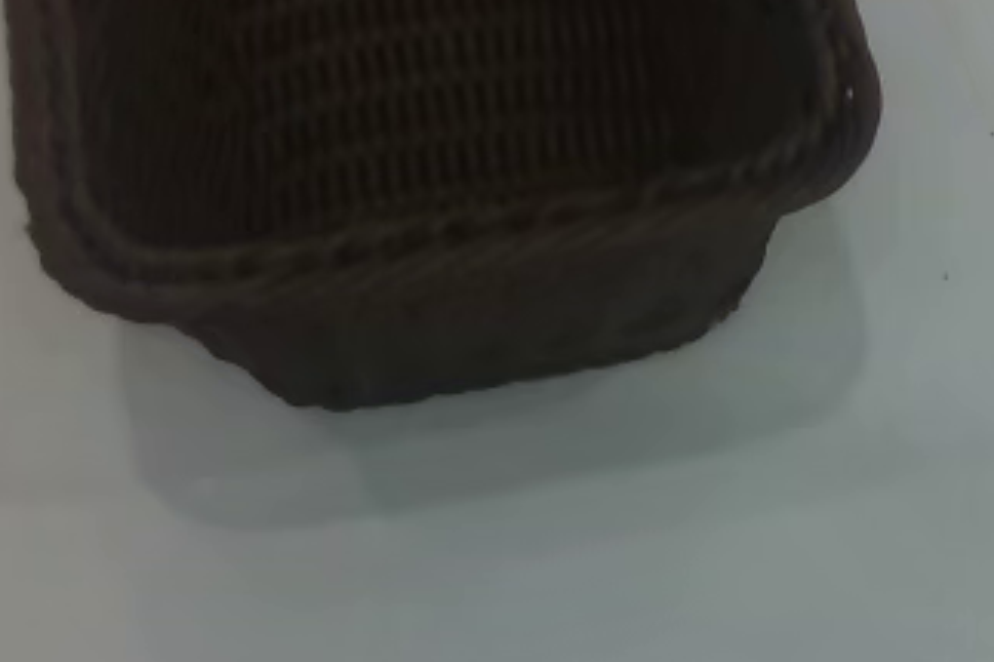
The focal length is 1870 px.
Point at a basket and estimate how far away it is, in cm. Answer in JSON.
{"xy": [441, 60], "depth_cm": 55.2}
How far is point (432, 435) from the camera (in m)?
0.51
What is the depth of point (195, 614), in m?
0.48
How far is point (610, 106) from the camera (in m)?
0.55
